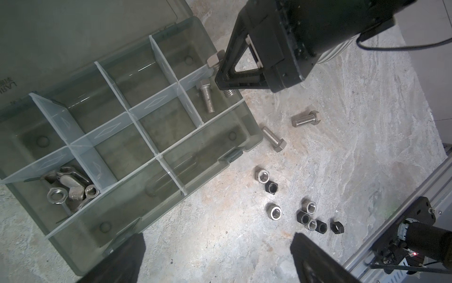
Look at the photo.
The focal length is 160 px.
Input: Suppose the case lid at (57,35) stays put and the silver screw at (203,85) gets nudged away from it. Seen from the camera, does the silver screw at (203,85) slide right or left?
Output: right
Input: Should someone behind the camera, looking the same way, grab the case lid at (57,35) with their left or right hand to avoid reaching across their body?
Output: left
